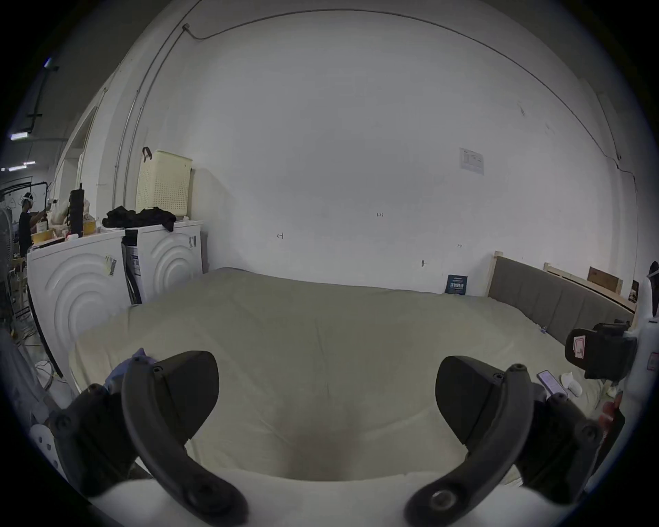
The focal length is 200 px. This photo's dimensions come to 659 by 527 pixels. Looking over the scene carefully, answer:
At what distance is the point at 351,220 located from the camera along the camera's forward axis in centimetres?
121.2

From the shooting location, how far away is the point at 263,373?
435 millimetres

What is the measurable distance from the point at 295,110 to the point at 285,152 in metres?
0.34

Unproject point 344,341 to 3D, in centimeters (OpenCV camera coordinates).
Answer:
(5.0, 26.1, 62.6)

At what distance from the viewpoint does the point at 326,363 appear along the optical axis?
0.51 meters

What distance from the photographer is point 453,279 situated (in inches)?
48.13

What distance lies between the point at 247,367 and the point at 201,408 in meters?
0.48

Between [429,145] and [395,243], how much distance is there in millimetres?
733

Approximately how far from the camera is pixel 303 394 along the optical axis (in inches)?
15.39

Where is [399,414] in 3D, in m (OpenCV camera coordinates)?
(0.157, 0.342, 0.338)

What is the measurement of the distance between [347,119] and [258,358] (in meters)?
1.40

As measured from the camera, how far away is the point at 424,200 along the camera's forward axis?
113.9 cm

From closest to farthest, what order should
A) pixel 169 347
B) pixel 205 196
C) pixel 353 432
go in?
pixel 353 432 < pixel 169 347 < pixel 205 196

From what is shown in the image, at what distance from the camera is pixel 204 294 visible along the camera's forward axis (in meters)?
0.82

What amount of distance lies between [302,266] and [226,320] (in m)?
0.71

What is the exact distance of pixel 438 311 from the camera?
0.89m

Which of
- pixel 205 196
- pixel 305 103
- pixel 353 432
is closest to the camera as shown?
pixel 353 432

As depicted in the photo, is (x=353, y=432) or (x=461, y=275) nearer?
(x=353, y=432)

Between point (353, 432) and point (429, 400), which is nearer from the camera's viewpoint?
point (353, 432)

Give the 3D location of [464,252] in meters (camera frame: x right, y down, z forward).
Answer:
(0.960, -0.085, 1.176)

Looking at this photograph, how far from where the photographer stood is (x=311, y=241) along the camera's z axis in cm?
126.2

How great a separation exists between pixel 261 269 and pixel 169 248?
0.65 meters

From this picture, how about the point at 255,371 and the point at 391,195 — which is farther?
the point at 391,195
